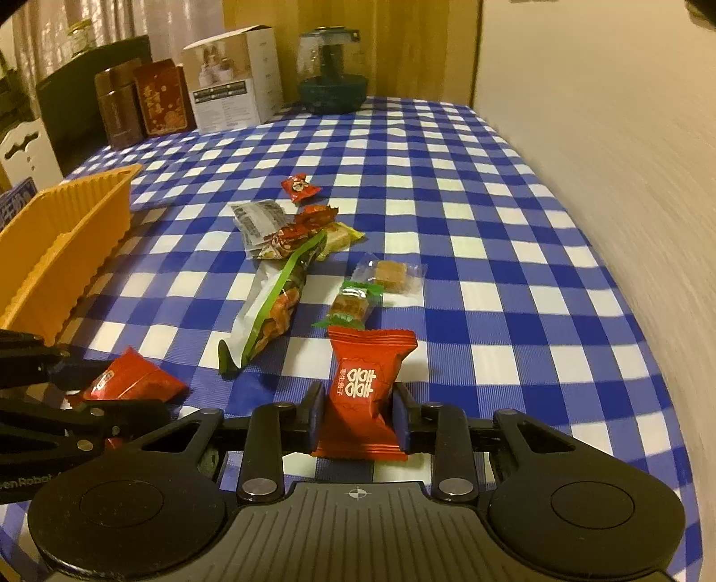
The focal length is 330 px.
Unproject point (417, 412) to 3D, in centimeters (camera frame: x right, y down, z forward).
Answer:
(1.9, 3.1, 9.8)

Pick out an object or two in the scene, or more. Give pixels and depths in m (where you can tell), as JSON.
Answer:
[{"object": "dark green glass jar", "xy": [330, 72]}, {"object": "white wall", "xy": [626, 156], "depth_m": 0.194}, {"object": "long white-and-green pouch", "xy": [273, 304], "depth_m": 0.184}]

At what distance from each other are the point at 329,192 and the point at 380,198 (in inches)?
2.09

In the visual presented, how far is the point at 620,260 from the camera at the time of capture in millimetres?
223

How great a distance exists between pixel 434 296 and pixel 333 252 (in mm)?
86

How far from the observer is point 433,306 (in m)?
0.216

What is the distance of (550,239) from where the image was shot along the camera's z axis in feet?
0.874

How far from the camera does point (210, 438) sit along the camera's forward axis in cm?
7.3

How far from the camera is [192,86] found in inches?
17.53

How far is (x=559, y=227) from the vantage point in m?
0.278

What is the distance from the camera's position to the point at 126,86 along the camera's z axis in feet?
1.465

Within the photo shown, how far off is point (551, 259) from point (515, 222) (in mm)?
56

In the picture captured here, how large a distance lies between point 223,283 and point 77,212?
287mm

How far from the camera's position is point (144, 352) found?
19.5 centimetres

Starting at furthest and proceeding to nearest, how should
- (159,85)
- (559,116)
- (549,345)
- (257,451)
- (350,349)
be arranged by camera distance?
(159,85) → (559,116) → (549,345) → (350,349) → (257,451)

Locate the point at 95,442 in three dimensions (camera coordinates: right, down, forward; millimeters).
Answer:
(-106, 54, 98)

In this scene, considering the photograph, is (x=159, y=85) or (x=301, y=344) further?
(x=159, y=85)

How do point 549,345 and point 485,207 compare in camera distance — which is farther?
point 485,207
